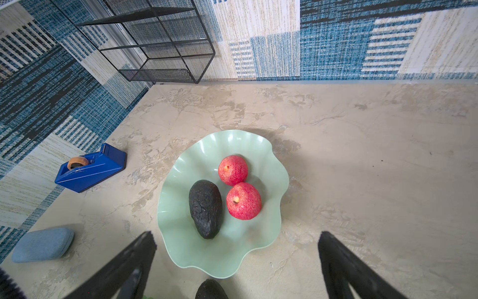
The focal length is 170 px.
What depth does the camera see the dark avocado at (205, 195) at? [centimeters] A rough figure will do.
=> 28 cm
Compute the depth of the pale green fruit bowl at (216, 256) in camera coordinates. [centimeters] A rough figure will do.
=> 24 cm
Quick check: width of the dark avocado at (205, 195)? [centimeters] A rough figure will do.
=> 5 cm
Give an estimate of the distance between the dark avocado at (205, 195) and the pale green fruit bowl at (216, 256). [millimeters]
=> 85 mm
